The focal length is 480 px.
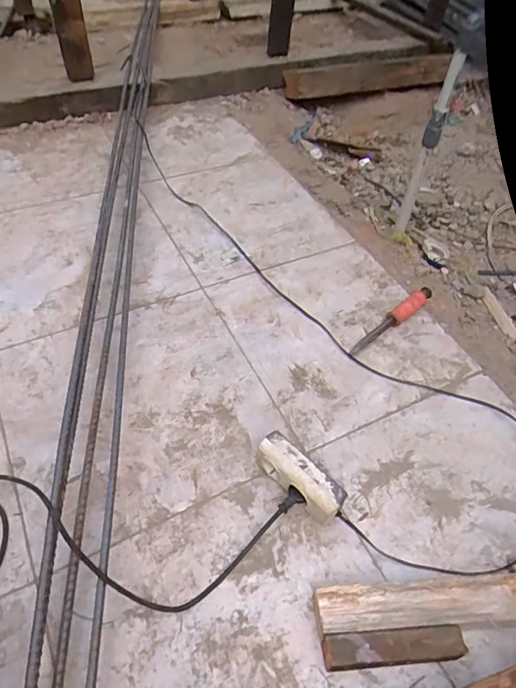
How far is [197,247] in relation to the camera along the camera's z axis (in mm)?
1043

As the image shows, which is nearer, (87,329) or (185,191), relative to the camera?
(87,329)

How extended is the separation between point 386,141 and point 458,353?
951 millimetres

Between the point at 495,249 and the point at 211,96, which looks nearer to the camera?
the point at 495,249

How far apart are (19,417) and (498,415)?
0.785 meters

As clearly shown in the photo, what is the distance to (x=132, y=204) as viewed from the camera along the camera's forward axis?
101.3 cm

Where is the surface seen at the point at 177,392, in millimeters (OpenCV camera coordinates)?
(-134, 80, 798)

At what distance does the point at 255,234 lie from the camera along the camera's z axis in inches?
42.73

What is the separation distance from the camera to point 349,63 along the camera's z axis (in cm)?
155.0

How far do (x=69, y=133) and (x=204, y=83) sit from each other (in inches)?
16.95

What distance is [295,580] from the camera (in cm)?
62.0

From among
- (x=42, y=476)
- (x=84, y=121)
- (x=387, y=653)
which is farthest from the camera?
(x=84, y=121)

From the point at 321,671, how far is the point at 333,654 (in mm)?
36

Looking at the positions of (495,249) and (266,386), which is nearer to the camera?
(266,386)

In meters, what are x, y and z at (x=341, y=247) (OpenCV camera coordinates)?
(0.188, -0.216, 1.069)

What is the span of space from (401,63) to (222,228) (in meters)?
1.015

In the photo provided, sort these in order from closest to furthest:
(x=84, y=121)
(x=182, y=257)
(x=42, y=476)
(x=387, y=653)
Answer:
(x=387, y=653)
(x=42, y=476)
(x=182, y=257)
(x=84, y=121)

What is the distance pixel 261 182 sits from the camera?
1.219 m

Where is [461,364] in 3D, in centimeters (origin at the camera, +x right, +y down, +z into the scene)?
(37.5, 3.8, 87.9)

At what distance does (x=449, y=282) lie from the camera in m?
1.095

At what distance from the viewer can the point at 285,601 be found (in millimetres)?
603

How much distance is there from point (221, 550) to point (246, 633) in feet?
0.336

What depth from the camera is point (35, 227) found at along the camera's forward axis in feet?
3.498
